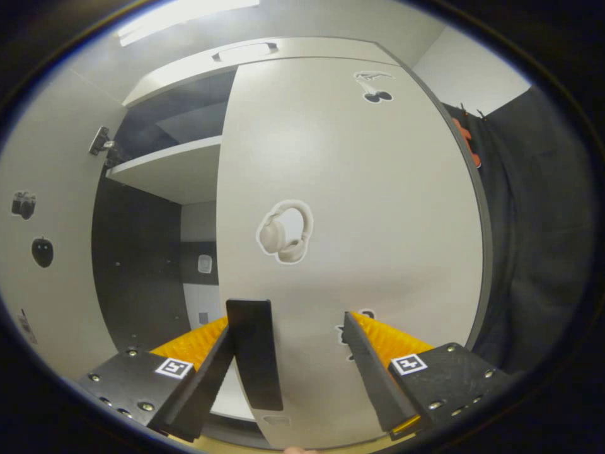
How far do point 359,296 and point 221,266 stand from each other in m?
0.118

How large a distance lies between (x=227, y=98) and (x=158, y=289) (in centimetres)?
44.1

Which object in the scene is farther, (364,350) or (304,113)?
(304,113)

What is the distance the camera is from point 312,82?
18.0 cm

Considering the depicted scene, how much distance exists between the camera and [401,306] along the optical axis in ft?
0.490

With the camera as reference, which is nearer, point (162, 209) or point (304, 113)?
point (304, 113)

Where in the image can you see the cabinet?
(50,208)

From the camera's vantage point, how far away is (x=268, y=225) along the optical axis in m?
0.160

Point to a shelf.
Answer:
(170, 171)

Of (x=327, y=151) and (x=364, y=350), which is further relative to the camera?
(x=327, y=151)

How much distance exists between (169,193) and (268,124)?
296mm

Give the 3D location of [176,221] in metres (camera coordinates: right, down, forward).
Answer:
(-0.293, -0.016, 0.403)

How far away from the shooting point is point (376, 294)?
0.152 metres

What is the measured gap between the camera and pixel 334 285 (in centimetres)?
15.4

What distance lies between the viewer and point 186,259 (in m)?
0.410

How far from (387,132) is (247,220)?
165 mm

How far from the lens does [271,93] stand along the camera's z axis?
0.586ft

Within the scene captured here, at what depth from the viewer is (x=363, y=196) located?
0.162 metres

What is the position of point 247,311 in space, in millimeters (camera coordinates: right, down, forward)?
(-36, 64, 119)
